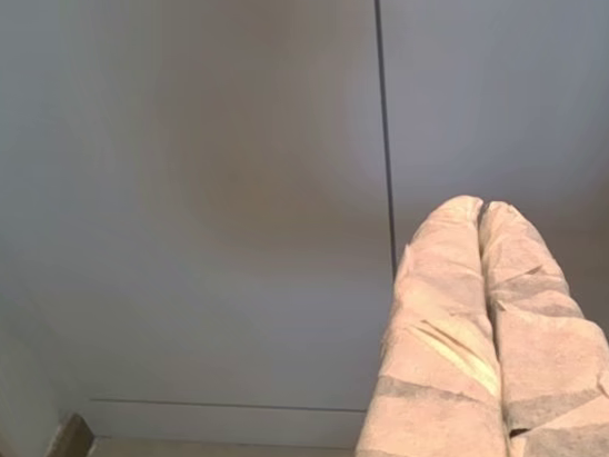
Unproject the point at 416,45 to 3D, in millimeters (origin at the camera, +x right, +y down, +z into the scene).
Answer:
(98, -159, 625)

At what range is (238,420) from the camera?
111.0 cm

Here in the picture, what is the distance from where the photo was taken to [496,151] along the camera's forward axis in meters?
0.683

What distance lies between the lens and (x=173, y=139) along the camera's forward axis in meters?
0.741

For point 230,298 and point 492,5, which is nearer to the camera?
point 492,5

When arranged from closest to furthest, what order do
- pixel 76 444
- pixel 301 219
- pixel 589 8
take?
pixel 589 8, pixel 301 219, pixel 76 444

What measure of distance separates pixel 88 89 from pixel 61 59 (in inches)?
1.36

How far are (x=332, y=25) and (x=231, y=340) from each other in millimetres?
480

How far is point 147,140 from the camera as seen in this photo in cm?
74.6

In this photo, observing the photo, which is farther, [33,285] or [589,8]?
[33,285]

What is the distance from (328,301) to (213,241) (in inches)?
6.11

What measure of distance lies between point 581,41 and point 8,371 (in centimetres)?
81.2

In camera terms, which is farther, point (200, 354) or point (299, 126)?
point (200, 354)

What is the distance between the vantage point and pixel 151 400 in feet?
3.608

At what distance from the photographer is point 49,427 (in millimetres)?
1096

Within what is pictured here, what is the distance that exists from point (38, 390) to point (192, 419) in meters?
0.219

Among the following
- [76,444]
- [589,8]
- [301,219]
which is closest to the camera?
[589,8]

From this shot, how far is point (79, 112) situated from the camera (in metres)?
0.734

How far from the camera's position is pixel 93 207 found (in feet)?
2.699

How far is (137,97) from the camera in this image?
711 millimetres

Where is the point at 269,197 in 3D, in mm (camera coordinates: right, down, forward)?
(-34, -32, 774)

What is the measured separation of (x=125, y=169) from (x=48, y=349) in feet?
1.241

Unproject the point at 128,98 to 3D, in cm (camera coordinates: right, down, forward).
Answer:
(-16.1, -12.1, 71.3)
